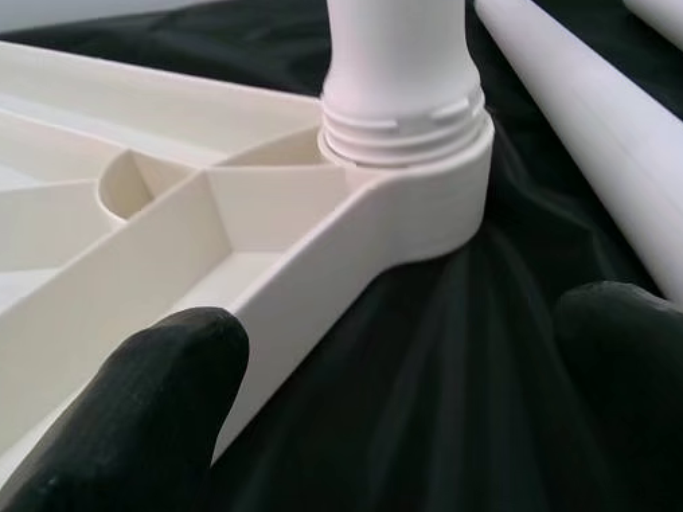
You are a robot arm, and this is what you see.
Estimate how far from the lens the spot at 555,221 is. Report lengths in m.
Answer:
0.212 m
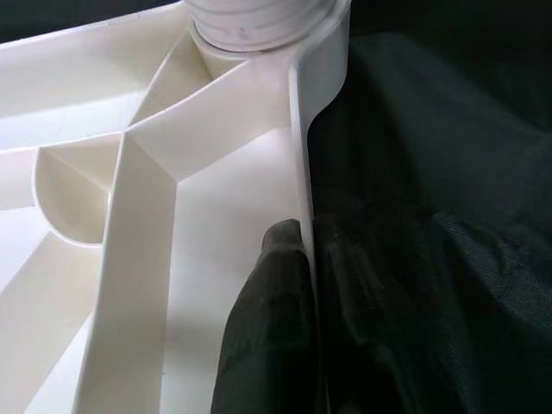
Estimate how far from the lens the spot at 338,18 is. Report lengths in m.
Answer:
0.123 m
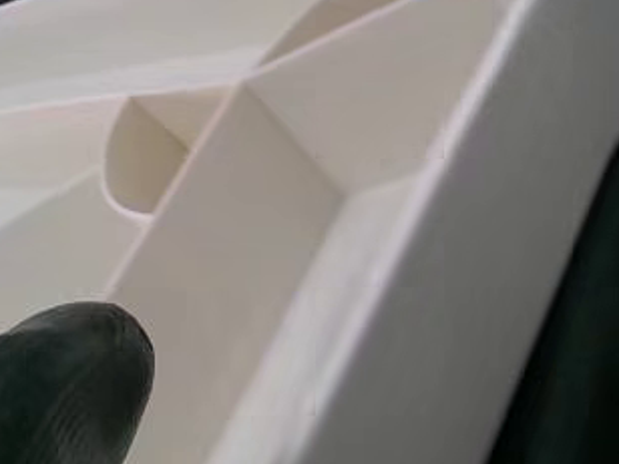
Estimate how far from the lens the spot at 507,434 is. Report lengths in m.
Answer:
0.135 m
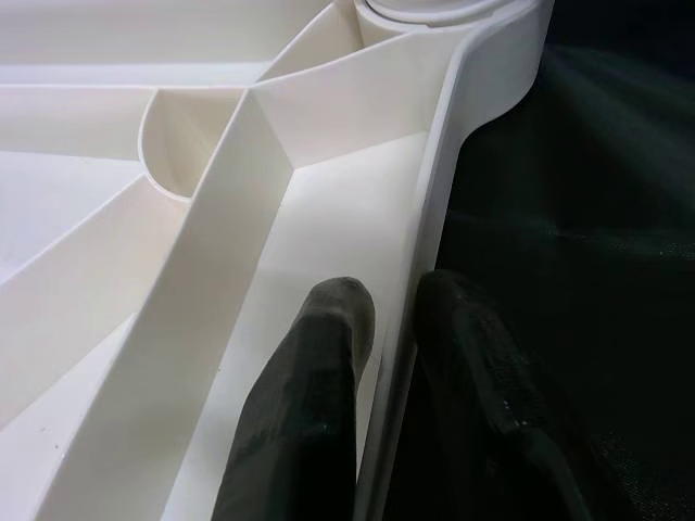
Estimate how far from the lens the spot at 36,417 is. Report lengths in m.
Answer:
0.141 m
